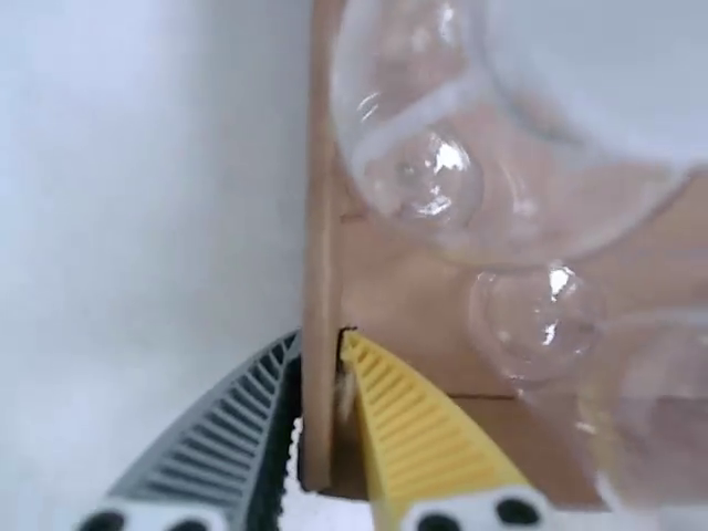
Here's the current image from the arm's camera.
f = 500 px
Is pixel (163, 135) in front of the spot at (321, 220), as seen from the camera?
No
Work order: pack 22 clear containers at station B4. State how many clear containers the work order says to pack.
The work order says to pack 22 clear containers.
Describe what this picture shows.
A gripper with one dark grey and one yellow ribbed finger straddles the thin edge of a brown box that holds clear, rounded transparent objects.
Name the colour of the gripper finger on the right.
Yellow
